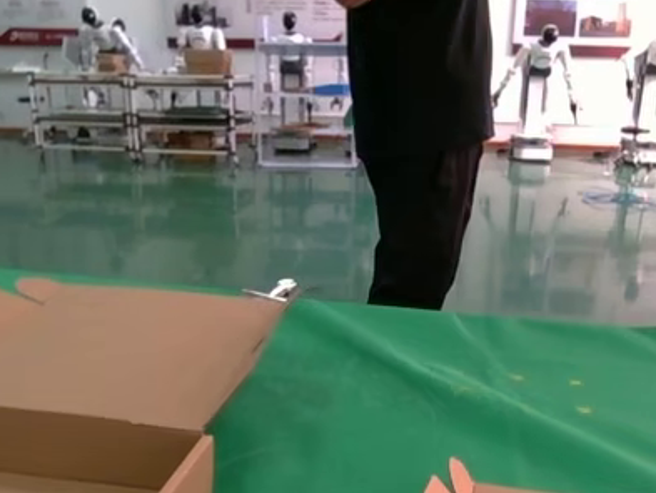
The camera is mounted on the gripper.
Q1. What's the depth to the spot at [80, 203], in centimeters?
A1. Approx. 349.3 centimeters

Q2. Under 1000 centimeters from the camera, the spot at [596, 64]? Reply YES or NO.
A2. YES

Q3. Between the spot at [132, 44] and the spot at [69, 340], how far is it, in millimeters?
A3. Approx. 4330 millimeters

